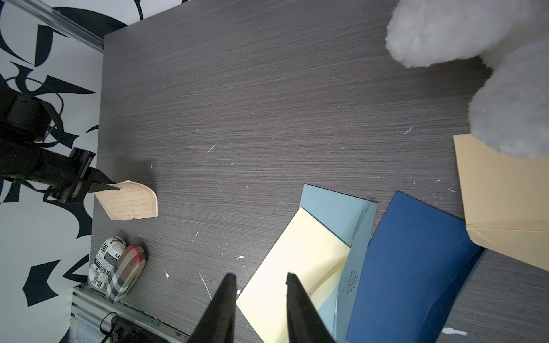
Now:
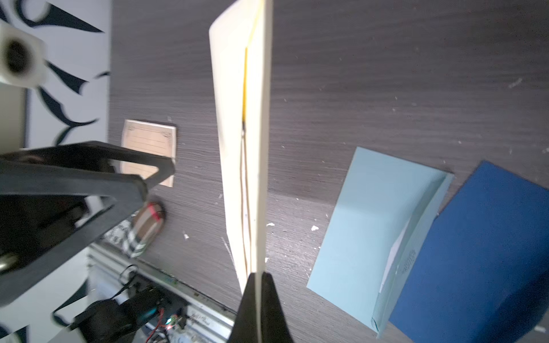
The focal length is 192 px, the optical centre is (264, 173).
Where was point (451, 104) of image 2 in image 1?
[367, 148]
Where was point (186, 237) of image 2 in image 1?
[167, 275]
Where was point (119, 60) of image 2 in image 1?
[107, 116]
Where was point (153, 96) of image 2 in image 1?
[137, 146]
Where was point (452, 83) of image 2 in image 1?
[366, 131]
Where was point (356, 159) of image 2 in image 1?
[304, 194]
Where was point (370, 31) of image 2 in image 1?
[305, 93]
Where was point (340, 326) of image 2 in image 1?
out of view
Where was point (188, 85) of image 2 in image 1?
[167, 136]
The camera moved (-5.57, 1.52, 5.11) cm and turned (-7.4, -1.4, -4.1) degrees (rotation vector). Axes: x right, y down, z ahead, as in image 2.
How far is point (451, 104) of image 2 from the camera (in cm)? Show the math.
Match in image 1: (367, 148)
Lens distortion: small
With the camera's turn undone = (367, 148) rotated by (7.4, 1.4, 4.1) degrees = (378, 130)
Disparity in x = 378 - 451 = -73 px
Pixels from centre = 378 - 264 = 114 px
Depth = (focal length · move right - pixels from centre · move ahead) / disparity = (192 · (-5.57) - 114 · 5.11) / (-73) = (-1069.44 - 582.54) / (-73) = -1651.98 / (-73) = 22.6 cm
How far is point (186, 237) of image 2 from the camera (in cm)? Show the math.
Match in image 1: (167, 275)
Lens distortion: small, but non-square pixels can throw off triangulation
Depth by eye ≈ 42.6 cm
